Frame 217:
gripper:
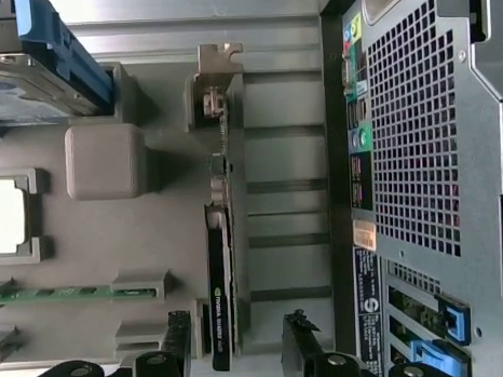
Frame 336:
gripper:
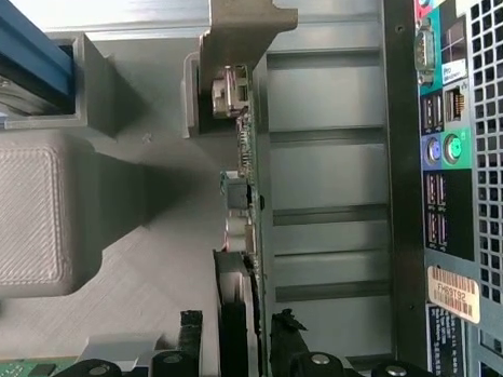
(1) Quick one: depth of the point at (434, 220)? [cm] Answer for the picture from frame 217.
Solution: The camera is 19.9 cm from the point at (434, 220).
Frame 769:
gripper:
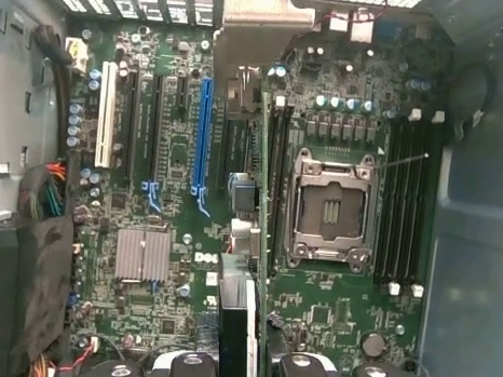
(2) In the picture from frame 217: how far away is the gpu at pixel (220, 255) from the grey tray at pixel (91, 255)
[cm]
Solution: Roughly 11.8 cm in a straight line.
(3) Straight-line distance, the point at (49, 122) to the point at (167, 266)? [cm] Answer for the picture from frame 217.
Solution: Close to 12.7 cm.
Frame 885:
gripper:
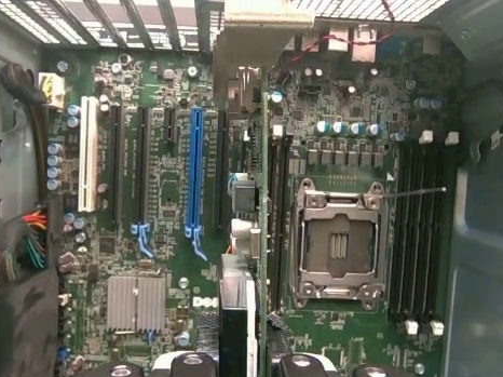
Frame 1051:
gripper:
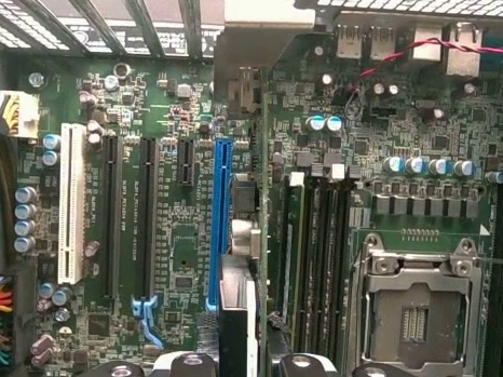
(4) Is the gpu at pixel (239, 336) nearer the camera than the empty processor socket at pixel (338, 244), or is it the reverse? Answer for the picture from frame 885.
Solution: I'd say the gpu.
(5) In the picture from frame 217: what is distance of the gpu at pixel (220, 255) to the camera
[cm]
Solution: About 22.8 cm.
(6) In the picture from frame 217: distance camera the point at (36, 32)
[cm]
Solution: Roughly 13.9 cm.
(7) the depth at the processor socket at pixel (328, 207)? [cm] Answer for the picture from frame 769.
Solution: Somewhere near 37.1 cm.
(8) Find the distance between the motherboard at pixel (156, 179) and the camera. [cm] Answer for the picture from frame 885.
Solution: Estimated at 32.7 cm.
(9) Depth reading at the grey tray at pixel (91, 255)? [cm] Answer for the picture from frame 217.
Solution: Estimated at 29.3 cm.
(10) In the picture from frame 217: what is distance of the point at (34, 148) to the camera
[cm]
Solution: Approximately 28.7 cm.
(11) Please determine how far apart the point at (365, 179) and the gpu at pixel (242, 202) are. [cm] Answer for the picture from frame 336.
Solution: Close to 10.4 cm.
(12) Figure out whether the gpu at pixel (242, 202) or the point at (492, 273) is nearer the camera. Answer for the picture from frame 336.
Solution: Looks like the gpu at pixel (242, 202).
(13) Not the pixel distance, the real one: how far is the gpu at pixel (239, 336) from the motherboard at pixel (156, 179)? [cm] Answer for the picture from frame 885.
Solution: ~22.4 cm
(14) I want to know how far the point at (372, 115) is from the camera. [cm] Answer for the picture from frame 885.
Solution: It's 34.1 cm away.
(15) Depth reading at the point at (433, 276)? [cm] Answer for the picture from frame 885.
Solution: I'd estimate 34.9 cm.
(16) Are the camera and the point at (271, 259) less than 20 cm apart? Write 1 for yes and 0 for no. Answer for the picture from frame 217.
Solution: 0
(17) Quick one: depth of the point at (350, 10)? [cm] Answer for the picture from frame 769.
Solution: Roughly 34.0 cm.
